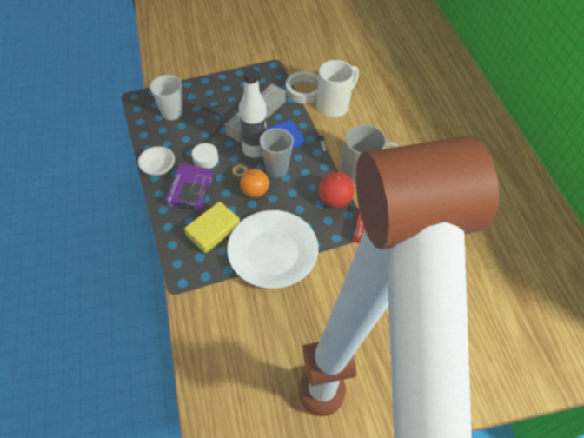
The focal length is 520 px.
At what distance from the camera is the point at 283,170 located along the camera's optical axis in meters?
1.204

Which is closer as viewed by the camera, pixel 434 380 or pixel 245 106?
pixel 434 380

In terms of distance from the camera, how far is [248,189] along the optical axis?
1145mm

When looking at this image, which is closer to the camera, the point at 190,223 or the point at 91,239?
the point at 190,223

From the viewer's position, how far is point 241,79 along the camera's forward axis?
4.620 ft

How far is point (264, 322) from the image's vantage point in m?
1.015

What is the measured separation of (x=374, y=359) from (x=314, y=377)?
246 mm

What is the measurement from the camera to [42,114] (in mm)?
2358

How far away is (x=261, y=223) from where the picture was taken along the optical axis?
1130 mm

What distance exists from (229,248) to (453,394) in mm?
796

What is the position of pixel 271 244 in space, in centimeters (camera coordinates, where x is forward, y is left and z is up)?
(111.0, 4.4, -5.5)

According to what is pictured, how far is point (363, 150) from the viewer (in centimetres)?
124.9

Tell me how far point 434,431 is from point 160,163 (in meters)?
1.030

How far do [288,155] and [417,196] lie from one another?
870mm

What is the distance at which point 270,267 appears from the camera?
107.9cm

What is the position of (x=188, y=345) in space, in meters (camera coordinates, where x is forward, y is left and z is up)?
(0.985, 0.198, -0.241)
